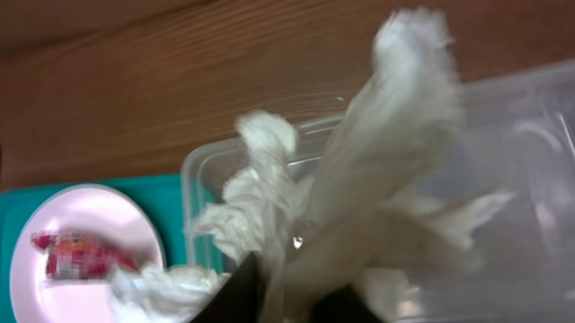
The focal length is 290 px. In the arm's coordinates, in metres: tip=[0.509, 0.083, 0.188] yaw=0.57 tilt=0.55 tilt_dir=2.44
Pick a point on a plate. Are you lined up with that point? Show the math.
Plate: at (88, 207)
Where the gripper would land: (320, 215)
Offset right in the image ≈ -0.262 m
Offset up in the image ≈ 0.002 m
Image right, in the arm's axes = (cos(yaw), sin(yaw)) = (cos(0.57), sin(0.57)) = (0.842, 0.540)
Image up, in the arm's axes = (-sin(yaw), cos(yaw)) = (-0.540, 0.842)
Move = offset right × image right + offset up × image up = -0.262 × (0.842, 0.540) + 0.002 × (-0.540, 0.842) = (-0.222, -0.140) m
Goal = tip + move = (0.509, 0.083) + (-0.222, -0.140) = (0.287, -0.057) m
Length of the move = √((-0.222)² + (-0.140)²) = 0.262 m
Lined up (within 0.02 m)? 0.262 ≥ 0.02, so no
